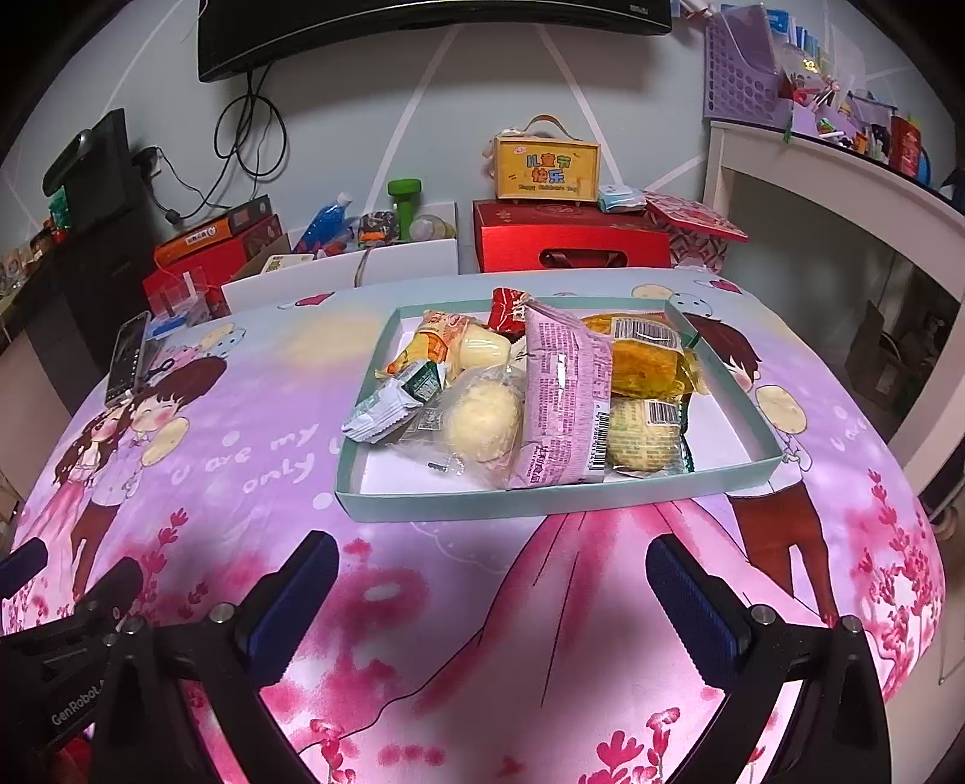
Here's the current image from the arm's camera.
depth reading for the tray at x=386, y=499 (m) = 0.201
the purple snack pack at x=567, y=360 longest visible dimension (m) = 0.091
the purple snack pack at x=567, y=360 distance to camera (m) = 0.185
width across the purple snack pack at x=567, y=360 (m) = 0.045
